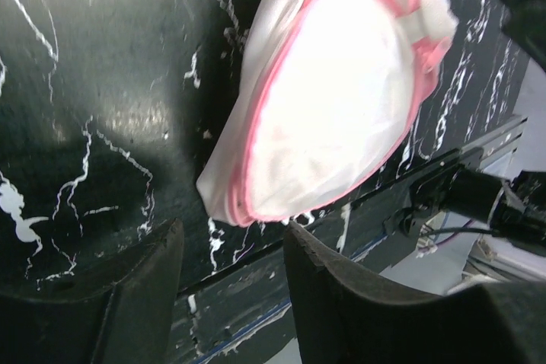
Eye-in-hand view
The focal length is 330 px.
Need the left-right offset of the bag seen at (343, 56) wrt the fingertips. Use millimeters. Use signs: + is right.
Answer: 57
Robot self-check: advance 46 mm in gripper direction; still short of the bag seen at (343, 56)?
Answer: yep
